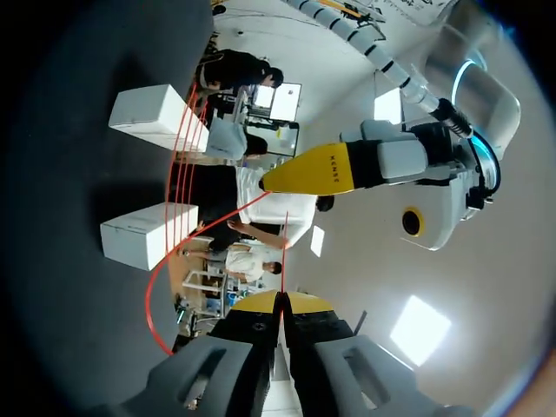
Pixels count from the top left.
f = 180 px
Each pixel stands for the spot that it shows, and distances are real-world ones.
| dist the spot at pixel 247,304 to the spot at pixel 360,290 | 9 ft |
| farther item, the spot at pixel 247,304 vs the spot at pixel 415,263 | the spot at pixel 415,263 |
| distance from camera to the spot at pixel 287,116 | 7 ft |
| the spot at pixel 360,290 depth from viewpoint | 7 ft |
